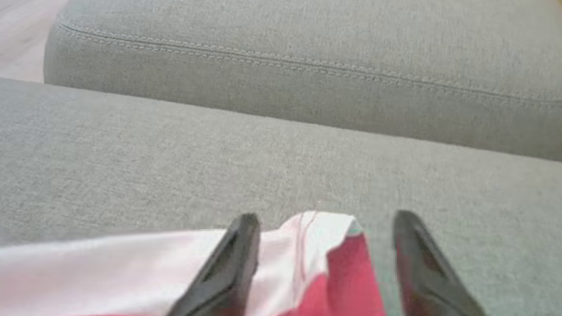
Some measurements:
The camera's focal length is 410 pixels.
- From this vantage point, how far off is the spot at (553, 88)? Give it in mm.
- About 326 millimetres from the camera.
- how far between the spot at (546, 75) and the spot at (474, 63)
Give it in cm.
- About 6.5 centimetres.
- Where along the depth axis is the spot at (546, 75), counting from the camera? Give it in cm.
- That's 33.2 centimetres.
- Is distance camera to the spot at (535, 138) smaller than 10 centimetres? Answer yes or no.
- no
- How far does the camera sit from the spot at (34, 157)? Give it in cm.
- The spot at (34, 157) sits about 18.7 centimetres away.
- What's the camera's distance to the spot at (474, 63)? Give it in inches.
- I'd estimate 13.1 inches.
